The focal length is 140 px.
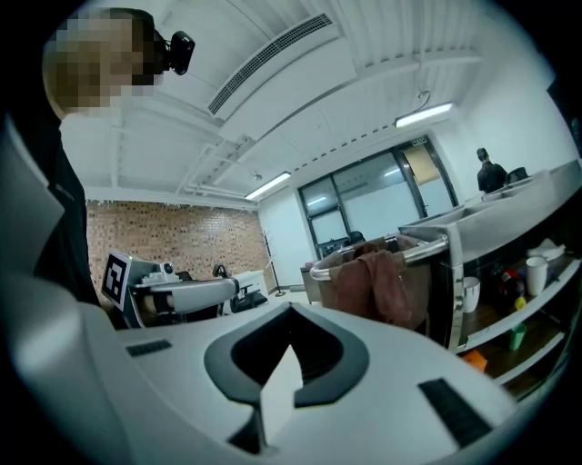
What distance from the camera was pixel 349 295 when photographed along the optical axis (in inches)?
9.80

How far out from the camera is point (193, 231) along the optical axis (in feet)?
8.195

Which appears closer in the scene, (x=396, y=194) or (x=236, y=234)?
(x=396, y=194)

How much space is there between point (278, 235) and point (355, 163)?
9.142 ft

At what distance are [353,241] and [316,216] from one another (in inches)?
61.73

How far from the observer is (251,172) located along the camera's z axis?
102.22 inches

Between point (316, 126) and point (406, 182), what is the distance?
2.308 metres

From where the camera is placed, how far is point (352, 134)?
93.56 inches

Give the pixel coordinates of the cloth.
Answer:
[377, 284]

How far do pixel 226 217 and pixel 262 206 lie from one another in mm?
1225

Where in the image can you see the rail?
(427,248)

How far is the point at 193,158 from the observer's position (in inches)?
73.79

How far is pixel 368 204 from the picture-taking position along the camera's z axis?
291.5 cm

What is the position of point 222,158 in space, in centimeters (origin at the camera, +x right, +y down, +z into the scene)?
(-114.0, -123.3, 200.2)

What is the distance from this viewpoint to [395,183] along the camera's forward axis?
2.595 meters

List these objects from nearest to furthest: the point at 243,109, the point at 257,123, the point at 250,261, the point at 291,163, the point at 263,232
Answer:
the point at 243,109
the point at 257,123
the point at 291,163
the point at 250,261
the point at 263,232

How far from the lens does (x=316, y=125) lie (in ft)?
6.563

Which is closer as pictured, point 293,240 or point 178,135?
point 178,135

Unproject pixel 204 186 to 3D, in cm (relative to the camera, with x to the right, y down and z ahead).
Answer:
(-169.8, -89.3, 237.2)
